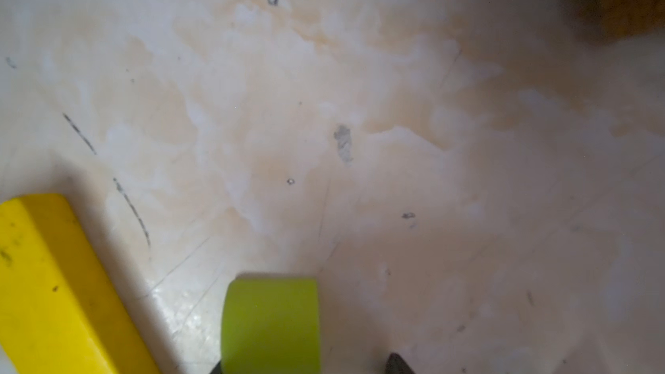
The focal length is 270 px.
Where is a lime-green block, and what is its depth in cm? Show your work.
Pixel: (269, 322)
Edges: (221, 333), (319, 333)
Span in pixels = 319 - 221 = 98 px
Real span ≈ 3.0 cm
Distance = focal length * real span / span in pixels = 270 * 3.0 / 98 = 8.3 cm
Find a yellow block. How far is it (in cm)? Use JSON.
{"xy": [21, 255], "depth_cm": 7.9}
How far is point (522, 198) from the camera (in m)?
0.093
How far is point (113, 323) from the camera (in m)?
0.091
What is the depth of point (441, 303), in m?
0.097
